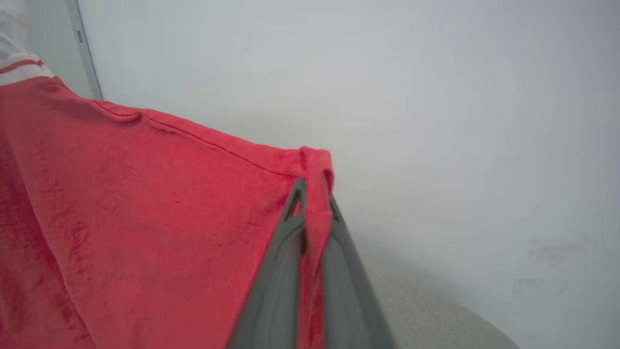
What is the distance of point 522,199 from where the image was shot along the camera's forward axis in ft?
1.357

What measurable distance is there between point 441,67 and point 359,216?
14.14 inches

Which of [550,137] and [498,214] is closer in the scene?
[550,137]

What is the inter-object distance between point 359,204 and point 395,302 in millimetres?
224

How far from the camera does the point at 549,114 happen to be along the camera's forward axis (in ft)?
1.160

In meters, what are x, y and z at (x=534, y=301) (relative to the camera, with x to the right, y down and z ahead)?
(0.478, 0.279, 0.470)

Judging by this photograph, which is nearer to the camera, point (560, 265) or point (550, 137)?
point (550, 137)

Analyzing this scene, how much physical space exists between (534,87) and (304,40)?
40.3 centimetres

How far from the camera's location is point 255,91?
576 mm

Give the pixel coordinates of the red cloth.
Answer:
(146, 208)

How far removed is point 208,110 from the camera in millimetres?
669

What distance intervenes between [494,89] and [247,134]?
535mm

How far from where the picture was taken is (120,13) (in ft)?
2.234

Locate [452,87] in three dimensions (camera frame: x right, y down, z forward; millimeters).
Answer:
(247, -141, 399)

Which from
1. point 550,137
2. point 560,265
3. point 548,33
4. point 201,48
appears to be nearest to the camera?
point 548,33

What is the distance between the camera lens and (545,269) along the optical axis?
437 millimetres

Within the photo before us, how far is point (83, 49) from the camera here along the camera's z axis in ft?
2.709

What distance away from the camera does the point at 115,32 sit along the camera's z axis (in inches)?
28.54
